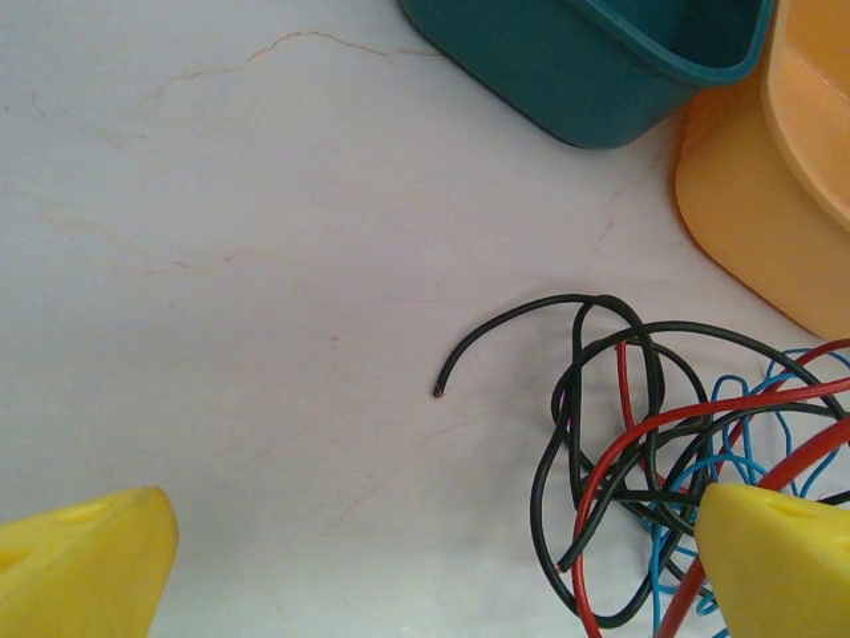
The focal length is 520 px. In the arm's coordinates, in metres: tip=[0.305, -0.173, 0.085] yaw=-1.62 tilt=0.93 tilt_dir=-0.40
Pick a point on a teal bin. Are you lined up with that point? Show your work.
Teal bin: pixel (594, 69)
Where the gripper would land if it went straight down: (336, 524)
Error right in the image ≈ 0.078 m
Error up in the image ≈ 0.162 m
Image right, in the arm's axes = (cos(yaw), sin(yaw)) = (cos(-1.62), sin(-1.62)) = (-0.049, -0.999)
Image up, in the arm's axes = (-sin(yaw), cos(yaw)) = (0.999, -0.049)
Move = error right × image right + error up × image up = 0.078 × (-0.049, -0.999) + 0.162 × (0.999, -0.049) = (0.158, -0.086) m
Goal = tip + move = (0.305, -0.173) + (0.158, -0.086) = (0.463, -0.259) m
Distance to move = √(0.158² + (-0.086)²) = 0.180 m
Lined up (within 0.02 m)? 0.180 ≥ 0.02, so no
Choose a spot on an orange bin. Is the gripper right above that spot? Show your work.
Orange bin: pixel (763, 172)
Where the gripper would land if it went straight down: (336, 524)
Error right in the image ≈ 0.154 m
Error up in the image ≈ 0.132 m
Image right, in the arm's axes = (cos(yaw), sin(yaw)) = (cos(-1.62), sin(-1.62)) = (-0.049, -0.999)
Image up, in the arm's axes = (-sin(yaw), cos(yaw)) = (0.999, -0.049)
Move = error right × image right + error up × image up = 0.154 × (-0.049, -0.999) + 0.132 × (0.999, -0.049) = (0.124, -0.160) m
Goal = tip + move = (0.305, -0.173) + (0.124, -0.160) = (0.429, -0.333) m
Distance to move = √(0.124² + (-0.160)²) = 0.202 m
Lined up (within 0.02 m)? 0.202 ≥ 0.02, so no
